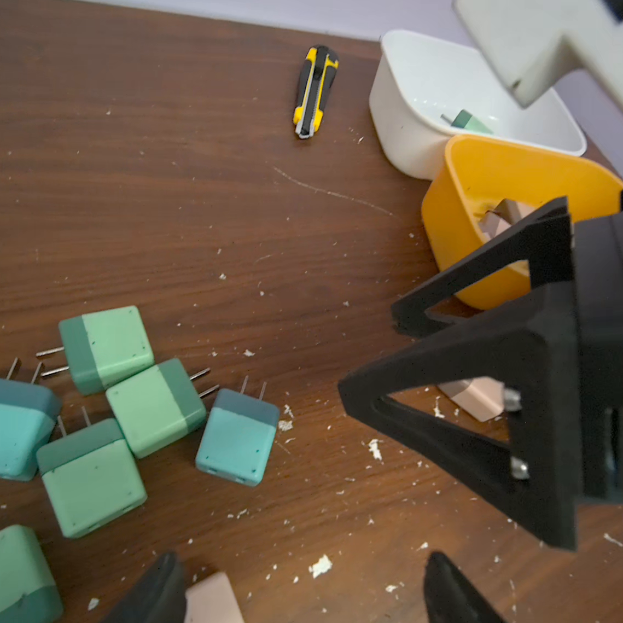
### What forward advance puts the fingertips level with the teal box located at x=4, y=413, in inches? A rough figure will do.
4 inches in the pointing direction.

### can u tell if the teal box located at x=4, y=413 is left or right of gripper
Easy: left.

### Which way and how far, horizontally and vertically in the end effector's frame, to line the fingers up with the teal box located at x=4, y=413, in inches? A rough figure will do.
You'd move 6 inches left and 1 inch down.

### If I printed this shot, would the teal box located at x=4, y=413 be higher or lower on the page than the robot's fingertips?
The teal box located at x=4, y=413 is higher in the shot.

